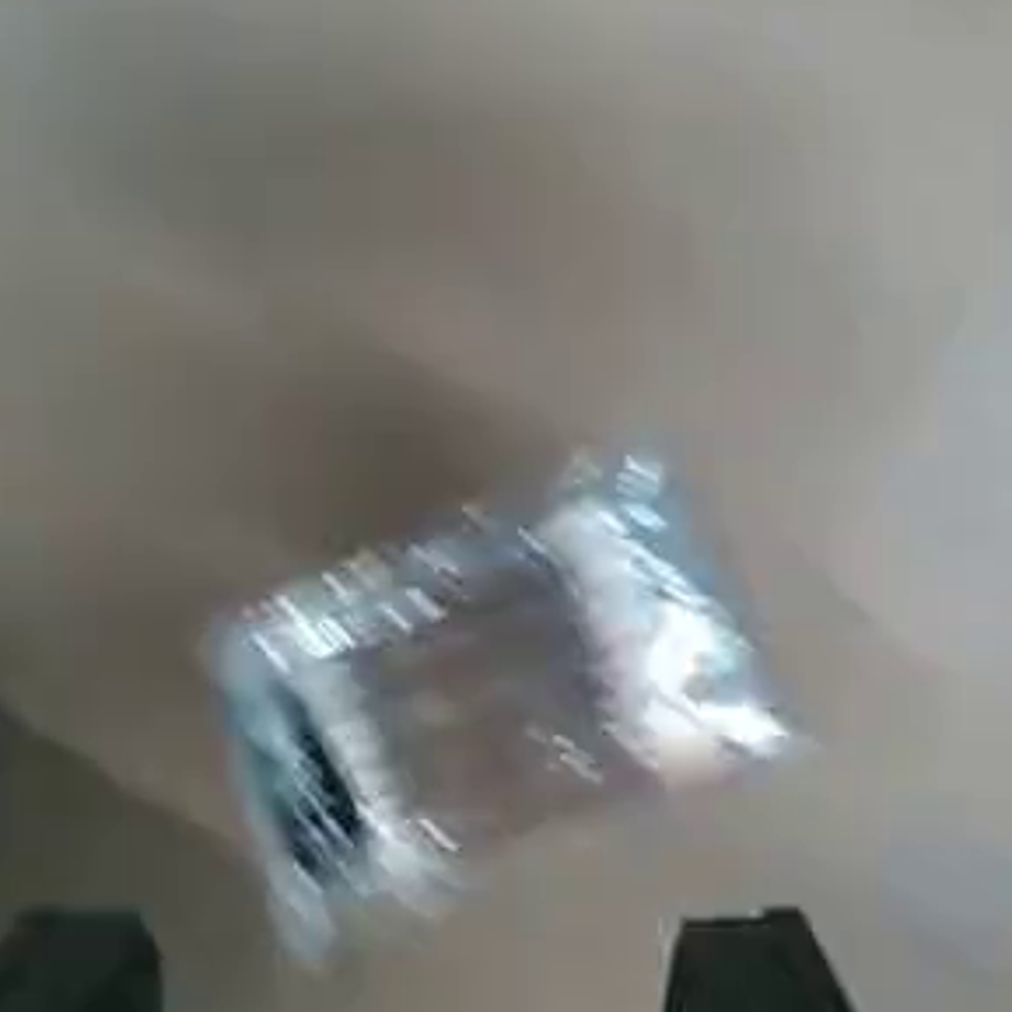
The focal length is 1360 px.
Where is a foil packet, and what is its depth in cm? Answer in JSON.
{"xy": [509, 670], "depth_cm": 28.8}
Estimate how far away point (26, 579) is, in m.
0.30
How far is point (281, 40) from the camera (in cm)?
26.6
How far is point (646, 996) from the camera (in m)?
0.30
